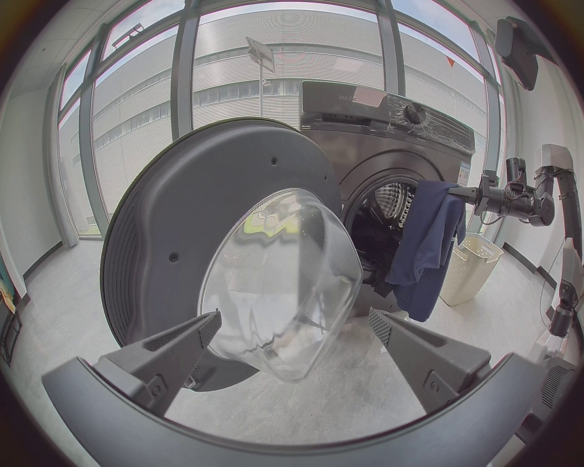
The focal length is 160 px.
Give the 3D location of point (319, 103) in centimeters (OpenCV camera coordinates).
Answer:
(6.1, -28.4, 28.2)

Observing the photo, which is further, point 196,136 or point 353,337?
point 353,337

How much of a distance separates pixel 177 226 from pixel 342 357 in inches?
26.76

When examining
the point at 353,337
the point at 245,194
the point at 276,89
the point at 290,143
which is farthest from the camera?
the point at 276,89

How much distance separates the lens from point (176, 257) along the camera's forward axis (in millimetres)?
103

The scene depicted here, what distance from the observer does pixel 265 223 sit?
0.565ft

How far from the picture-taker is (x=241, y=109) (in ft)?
3.12

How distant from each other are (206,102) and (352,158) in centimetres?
130.3

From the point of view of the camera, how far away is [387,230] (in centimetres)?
58.5

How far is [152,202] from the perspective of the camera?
0.08 meters

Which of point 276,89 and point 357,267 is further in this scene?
point 276,89

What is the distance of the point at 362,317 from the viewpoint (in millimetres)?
644

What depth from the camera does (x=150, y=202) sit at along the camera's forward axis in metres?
0.08

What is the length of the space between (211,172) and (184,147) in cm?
3.1

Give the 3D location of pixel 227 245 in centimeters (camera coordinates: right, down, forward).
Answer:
(-6.0, 1.2, 14.2)

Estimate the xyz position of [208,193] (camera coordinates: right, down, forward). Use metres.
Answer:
(-0.064, -0.030, 0.111)

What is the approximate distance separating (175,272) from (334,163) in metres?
0.37

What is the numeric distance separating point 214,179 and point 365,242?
639 mm

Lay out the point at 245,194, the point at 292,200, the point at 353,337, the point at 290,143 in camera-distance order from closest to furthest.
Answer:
the point at 245,194, the point at 290,143, the point at 292,200, the point at 353,337

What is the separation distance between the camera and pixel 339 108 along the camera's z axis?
0.28m

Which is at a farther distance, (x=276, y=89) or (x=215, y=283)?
(x=276, y=89)

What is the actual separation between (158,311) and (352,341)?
2.272 feet

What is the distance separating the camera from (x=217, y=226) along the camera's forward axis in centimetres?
12.6
